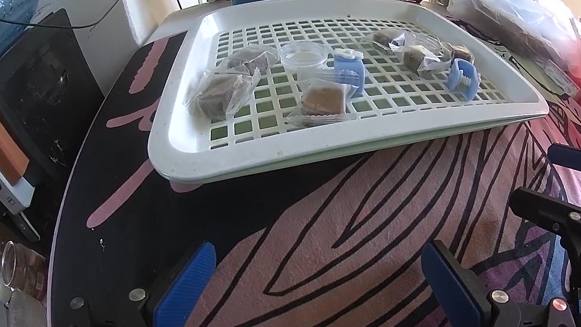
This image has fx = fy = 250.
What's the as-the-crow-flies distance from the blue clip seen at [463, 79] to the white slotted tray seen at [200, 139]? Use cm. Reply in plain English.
Going straight from the blue clip seen at [463, 79] to the white slotted tray seen at [200, 139] covers 20 centimeters.
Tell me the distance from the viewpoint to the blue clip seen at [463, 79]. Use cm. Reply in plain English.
The blue clip seen at [463, 79] has a depth from the camera of 17 centimeters.
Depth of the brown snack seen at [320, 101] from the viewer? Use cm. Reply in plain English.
The camera sees the brown snack seen at [320, 101] at a depth of 14 centimeters.
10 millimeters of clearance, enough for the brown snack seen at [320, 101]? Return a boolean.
False
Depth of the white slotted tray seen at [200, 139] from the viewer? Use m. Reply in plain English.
The camera is separated from the white slotted tray seen at [200, 139] by 0.14 meters.
